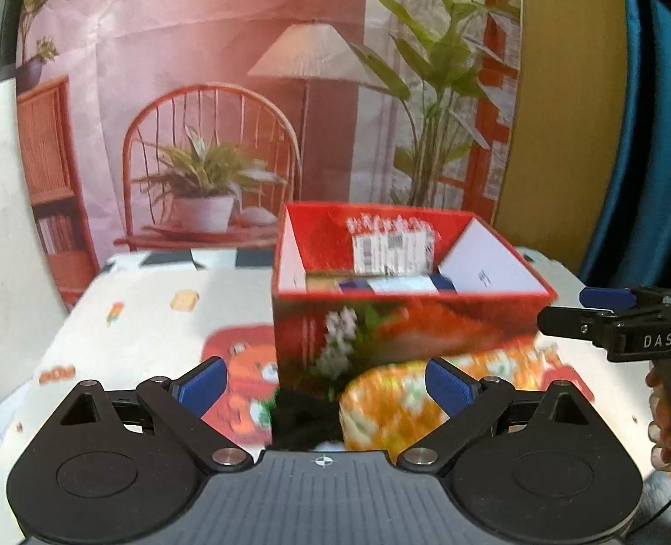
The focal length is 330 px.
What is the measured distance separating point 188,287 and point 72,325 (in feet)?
0.67

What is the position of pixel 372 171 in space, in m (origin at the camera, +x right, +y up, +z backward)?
(0.081, 0.222, -0.691)

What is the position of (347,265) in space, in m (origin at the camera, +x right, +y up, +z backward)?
(0.019, 0.012, -0.506)

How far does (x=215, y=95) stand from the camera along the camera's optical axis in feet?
1.80

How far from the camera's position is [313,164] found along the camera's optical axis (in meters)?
0.67

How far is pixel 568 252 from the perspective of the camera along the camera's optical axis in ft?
2.29

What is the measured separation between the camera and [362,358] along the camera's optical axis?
1.022 ft

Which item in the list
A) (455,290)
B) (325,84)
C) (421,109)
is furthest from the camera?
(421,109)

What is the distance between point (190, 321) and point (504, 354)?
384mm

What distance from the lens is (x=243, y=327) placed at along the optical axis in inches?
16.25

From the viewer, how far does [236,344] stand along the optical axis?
0.39 m

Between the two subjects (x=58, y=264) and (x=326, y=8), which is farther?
(x=58, y=264)

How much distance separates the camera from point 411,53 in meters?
0.55

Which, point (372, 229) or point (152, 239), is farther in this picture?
point (152, 239)

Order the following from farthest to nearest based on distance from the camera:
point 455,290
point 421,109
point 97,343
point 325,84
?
point 421,109 > point 325,84 > point 455,290 > point 97,343

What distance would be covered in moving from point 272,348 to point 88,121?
25.49 inches

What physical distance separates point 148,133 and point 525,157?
86.9cm

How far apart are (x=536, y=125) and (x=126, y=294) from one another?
93.0cm

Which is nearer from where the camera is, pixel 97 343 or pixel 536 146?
pixel 97 343

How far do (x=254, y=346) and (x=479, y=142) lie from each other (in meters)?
0.66

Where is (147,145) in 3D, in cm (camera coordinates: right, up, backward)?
(-39.9, 27.7, -57.3)

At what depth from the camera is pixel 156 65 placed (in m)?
0.49

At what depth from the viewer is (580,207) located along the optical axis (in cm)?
63.7
